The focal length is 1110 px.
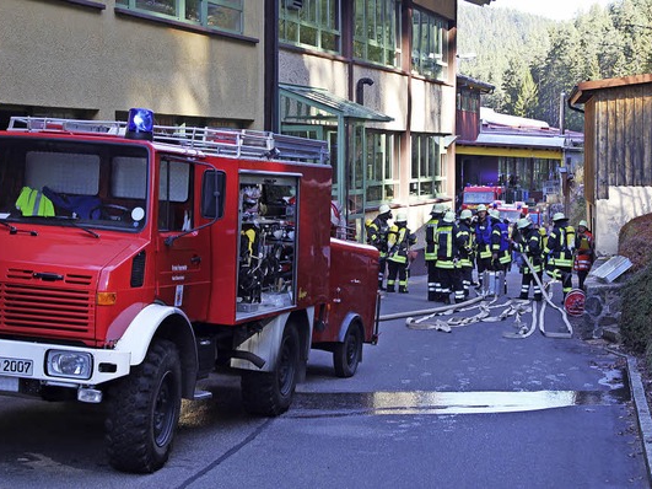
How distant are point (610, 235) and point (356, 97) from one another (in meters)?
6.91

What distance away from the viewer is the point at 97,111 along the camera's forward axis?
50.2 feet

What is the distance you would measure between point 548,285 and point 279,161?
50.7 feet

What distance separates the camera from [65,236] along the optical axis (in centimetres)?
784

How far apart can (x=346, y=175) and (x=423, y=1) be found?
10.3 m

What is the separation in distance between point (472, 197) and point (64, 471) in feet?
150

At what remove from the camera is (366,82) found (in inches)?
1024

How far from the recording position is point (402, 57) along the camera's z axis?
105 feet

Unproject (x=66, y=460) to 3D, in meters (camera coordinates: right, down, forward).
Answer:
(-1.87, 1.55, 7.95)

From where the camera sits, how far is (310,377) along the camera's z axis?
1273cm

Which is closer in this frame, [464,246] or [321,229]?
[321,229]

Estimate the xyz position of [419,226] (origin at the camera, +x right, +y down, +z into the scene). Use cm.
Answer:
(290, -55, 3452)

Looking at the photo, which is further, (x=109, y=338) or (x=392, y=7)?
(x=392, y=7)

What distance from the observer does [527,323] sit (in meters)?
18.8

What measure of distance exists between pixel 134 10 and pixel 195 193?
791 centimetres

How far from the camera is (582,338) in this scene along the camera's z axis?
1704 centimetres

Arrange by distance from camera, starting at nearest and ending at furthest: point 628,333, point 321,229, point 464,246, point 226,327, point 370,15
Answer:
point 226,327 → point 321,229 → point 628,333 → point 464,246 → point 370,15

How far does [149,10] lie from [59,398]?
33.4ft

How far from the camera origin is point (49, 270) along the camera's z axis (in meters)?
7.29

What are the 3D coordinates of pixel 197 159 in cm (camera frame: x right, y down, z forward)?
(-103, -68, 887)

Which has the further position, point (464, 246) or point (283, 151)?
point (464, 246)

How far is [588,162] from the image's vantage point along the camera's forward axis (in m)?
28.4

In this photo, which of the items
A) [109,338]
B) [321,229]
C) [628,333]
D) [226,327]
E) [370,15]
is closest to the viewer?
[109,338]
